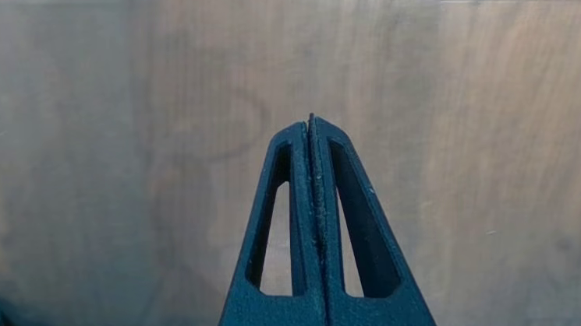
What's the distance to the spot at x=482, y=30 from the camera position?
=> 15.6 inches.
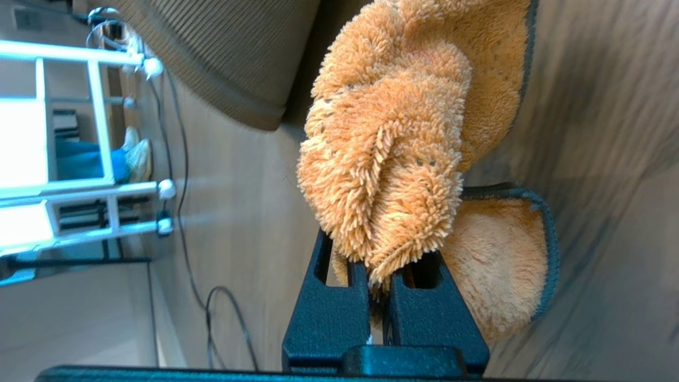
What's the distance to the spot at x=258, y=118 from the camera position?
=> 12.8 inches.
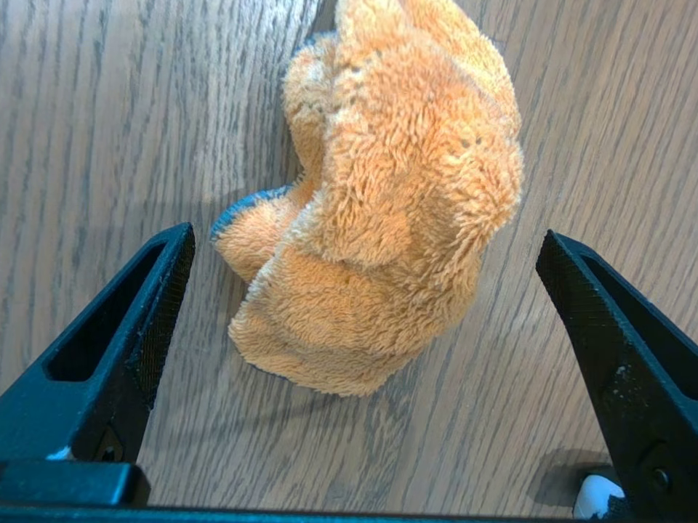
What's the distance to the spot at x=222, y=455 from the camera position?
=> 7.8 inches.
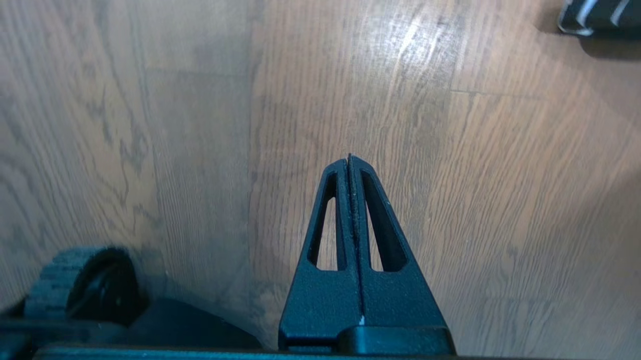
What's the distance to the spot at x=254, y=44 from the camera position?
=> 14.7 inches.
